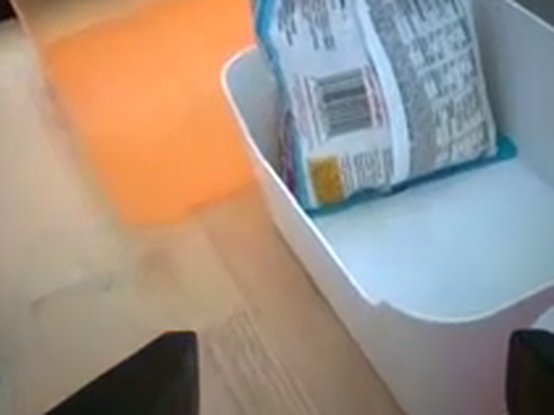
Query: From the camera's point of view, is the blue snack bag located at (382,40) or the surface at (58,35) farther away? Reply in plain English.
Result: The surface at (58,35) is further away.
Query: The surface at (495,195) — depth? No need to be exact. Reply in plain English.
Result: The camera is 0.41 metres from the surface at (495,195).
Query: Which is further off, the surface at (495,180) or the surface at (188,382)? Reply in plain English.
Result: I'd go with the surface at (495,180).
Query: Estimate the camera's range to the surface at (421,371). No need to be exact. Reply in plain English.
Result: Approximately 0.29 metres.
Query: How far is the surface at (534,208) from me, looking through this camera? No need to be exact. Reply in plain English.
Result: That's 0.40 metres.
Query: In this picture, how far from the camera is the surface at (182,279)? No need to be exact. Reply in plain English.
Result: I'd estimate 0.41 metres.
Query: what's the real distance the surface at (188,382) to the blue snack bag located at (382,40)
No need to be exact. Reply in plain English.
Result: It comes to 0.30 metres.
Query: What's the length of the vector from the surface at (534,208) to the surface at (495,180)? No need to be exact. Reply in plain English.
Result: It's about 0.03 metres.
